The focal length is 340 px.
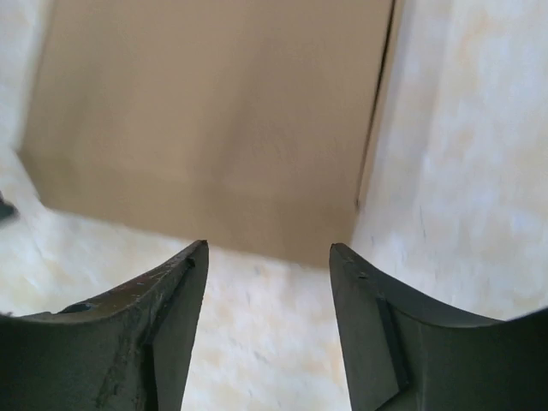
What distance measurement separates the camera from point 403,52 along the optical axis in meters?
0.263

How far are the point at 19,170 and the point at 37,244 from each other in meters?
0.075

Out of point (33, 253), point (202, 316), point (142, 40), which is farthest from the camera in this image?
point (33, 253)

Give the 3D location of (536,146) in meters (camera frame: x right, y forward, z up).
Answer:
(0.191, 0.241, 0.045)

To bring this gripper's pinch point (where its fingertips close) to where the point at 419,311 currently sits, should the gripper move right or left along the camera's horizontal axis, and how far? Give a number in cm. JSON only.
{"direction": "right", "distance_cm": 3.7}

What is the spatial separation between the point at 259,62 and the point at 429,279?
19.7cm

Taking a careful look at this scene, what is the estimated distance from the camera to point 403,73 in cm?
26.2

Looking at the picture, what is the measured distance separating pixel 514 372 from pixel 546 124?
272 millimetres

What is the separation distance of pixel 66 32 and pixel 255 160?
0.585 feet

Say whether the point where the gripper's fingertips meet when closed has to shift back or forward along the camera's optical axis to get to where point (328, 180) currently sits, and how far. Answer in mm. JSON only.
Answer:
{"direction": "forward", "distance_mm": 57}

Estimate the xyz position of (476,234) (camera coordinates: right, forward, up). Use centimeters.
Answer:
(15.0, 24.6, -1.9)

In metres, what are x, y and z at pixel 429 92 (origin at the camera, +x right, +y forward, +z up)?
(0.120, 0.257, 0.089)

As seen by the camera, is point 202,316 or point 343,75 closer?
point 343,75

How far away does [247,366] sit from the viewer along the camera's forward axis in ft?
0.891

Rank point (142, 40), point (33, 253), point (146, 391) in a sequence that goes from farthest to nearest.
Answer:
point (33, 253) → point (142, 40) → point (146, 391)

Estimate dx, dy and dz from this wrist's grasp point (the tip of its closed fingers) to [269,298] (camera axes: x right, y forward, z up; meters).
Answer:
(0.000, 0.122, -0.053)

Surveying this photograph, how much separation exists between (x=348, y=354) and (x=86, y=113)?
0.770 ft

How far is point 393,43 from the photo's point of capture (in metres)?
0.264

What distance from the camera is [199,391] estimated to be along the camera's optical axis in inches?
10.94

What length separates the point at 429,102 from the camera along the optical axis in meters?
0.257

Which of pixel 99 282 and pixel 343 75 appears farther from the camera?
pixel 99 282

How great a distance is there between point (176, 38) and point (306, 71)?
9.4 cm

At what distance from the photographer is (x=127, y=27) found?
0.238 metres

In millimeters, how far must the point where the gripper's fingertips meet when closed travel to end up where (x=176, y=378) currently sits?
63

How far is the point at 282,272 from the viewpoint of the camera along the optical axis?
0.888 ft

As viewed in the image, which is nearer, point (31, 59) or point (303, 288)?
point (303, 288)

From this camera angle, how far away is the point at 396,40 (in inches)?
10.39
